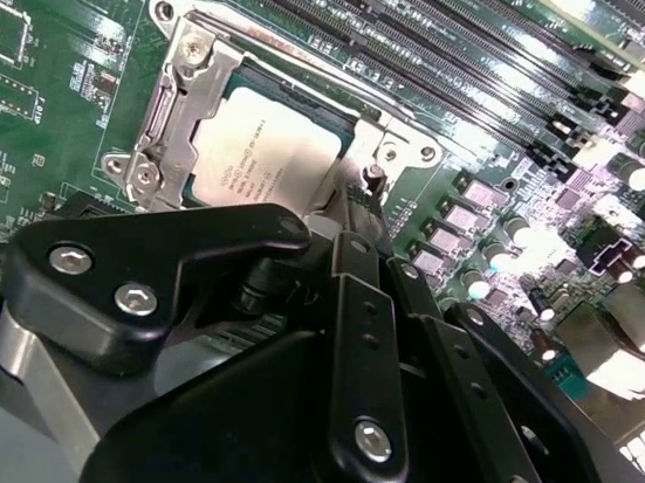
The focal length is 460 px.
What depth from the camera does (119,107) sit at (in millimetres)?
153

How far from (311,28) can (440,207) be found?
0.07 m

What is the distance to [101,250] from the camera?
0.254ft

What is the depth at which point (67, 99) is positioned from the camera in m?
0.15

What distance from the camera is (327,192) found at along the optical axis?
15.8 centimetres

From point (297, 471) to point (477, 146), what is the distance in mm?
126

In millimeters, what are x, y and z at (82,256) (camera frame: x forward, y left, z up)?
(75, 39, -2)

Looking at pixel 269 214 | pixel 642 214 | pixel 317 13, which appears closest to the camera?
pixel 269 214

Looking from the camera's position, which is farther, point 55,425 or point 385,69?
point 385,69

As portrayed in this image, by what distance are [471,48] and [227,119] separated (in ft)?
0.25

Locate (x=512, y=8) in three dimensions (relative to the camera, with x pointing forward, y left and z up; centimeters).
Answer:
(13.4, -5.5, 6.7)

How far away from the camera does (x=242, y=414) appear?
2.62 inches

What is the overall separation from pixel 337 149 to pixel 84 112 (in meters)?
0.09

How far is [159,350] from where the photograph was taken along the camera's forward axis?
0.242 ft

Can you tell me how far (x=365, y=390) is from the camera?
72mm

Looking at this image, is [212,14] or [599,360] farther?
[599,360]

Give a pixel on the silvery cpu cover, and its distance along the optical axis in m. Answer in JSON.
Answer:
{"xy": [175, 119], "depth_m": 0.148}

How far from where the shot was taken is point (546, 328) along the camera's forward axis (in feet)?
0.64
